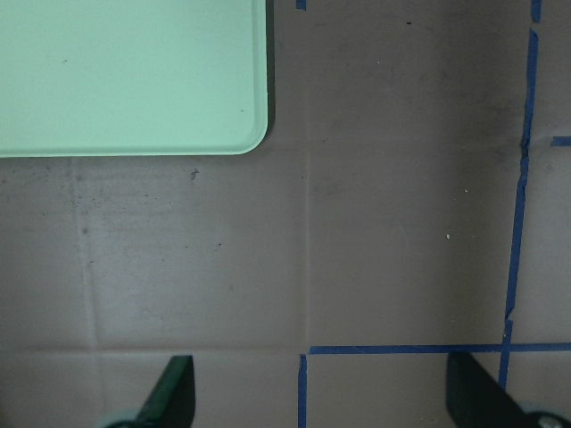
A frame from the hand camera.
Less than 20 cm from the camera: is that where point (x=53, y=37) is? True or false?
false
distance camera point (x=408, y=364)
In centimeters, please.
48.4 cm
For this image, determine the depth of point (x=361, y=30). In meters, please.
0.417 m
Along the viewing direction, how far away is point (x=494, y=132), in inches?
17.1 in
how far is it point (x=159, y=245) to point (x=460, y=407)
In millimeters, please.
382 mm
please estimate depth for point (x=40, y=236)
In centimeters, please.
45.5 cm
